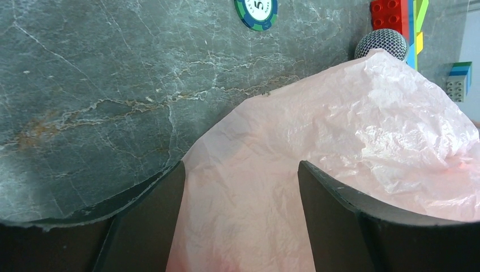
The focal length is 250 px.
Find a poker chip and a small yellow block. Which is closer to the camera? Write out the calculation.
Poker chip: pixel (257, 11), depth ≈ 17.4 cm
Small yellow block: pixel (420, 37), depth ≈ 34.3 cm
Compare the depths: 17.4 < 34.3
Closer: poker chip
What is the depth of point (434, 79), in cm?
50.3
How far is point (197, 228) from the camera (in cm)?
13.5
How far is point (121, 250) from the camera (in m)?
0.072
